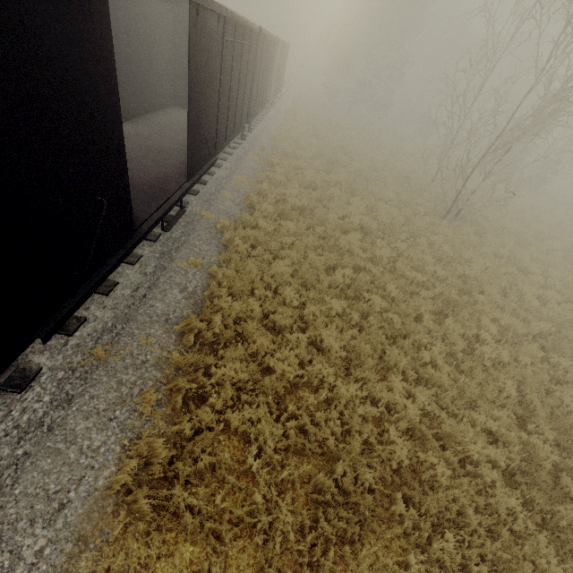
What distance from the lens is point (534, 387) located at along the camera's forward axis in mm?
6488

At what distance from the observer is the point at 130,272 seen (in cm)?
616

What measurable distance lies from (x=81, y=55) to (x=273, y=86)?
30853 mm

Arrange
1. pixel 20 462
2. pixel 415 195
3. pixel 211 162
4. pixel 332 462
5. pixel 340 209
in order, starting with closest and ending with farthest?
1. pixel 20 462
2. pixel 332 462
3. pixel 211 162
4. pixel 340 209
5. pixel 415 195

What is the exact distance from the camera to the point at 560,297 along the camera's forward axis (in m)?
10.5

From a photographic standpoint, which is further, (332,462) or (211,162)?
(211,162)

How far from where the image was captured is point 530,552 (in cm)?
412

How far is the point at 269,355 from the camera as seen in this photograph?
582cm

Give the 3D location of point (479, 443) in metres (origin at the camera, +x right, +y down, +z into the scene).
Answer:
(3.45, 2.81, 5.12)

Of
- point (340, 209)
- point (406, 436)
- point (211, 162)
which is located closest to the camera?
point (406, 436)

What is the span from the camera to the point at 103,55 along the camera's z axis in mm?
3367

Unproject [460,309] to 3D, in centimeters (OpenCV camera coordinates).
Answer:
(531, 70, 874)

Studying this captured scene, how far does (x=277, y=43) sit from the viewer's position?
17.6 meters

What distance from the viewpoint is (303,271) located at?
7.84 meters

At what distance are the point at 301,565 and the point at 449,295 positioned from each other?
25.5 ft

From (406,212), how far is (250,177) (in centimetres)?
754

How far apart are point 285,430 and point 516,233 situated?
1701 centimetres

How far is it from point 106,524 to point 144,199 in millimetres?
5517

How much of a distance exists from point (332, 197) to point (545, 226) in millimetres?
14208

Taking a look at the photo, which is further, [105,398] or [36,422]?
[105,398]

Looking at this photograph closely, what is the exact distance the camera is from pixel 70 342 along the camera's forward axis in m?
4.65

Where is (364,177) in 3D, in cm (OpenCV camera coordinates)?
(461, -640, 1686)

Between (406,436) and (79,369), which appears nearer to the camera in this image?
(79,369)
